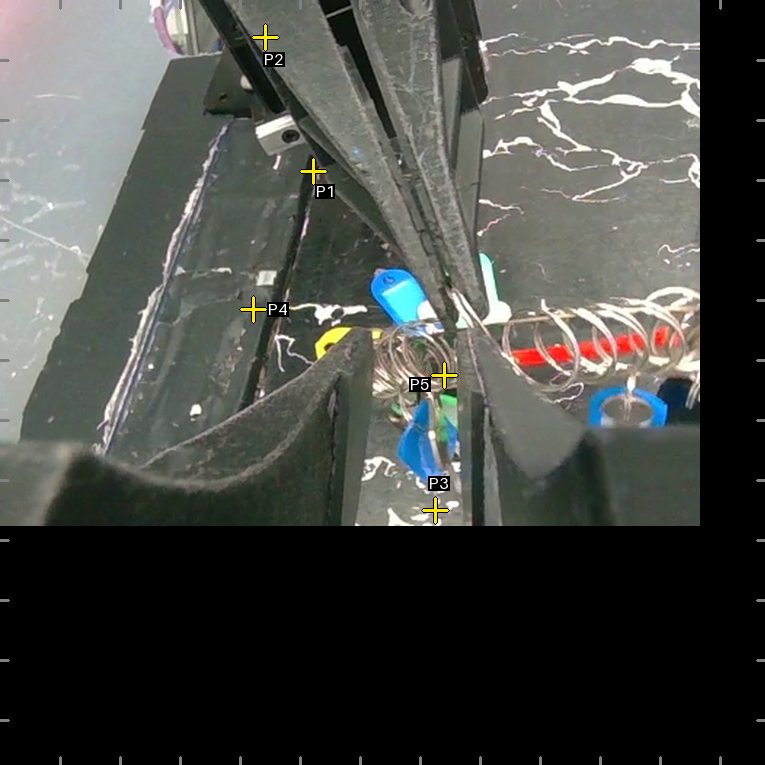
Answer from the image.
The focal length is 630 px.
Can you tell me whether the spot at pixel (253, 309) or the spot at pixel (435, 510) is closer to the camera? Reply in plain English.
Between the spot at pixel (253, 309) and the spot at pixel (435, 510), the one more in the foreground is the spot at pixel (435, 510).

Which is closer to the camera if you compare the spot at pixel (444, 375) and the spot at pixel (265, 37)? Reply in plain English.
Between the spot at pixel (444, 375) and the spot at pixel (265, 37), the lens is nearest to the spot at pixel (265, 37).

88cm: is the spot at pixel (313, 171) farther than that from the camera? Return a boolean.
false

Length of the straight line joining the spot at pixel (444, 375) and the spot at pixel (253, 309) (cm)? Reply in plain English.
Taking depth into account, the spot at pixel (444, 375) and the spot at pixel (253, 309) are 16cm apart.

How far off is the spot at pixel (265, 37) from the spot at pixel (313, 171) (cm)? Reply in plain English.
The distance from the spot at pixel (313, 171) to the spot at pixel (265, 37) is 22cm.

